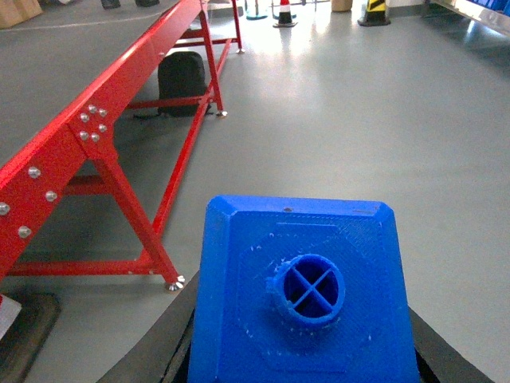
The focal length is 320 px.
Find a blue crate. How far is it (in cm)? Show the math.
Pixel: (301, 302)
Endpoints: (199, 289), (404, 289)
Apparent size = 404 - 199 = 205 px
Actual size ≈ 4.3 cm
Distance = focal length · actual size / apparent size = 320 · 4.3 / 205 = 6.7 cm
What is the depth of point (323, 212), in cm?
6.9
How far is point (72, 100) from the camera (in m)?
0.733
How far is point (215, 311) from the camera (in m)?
0.063
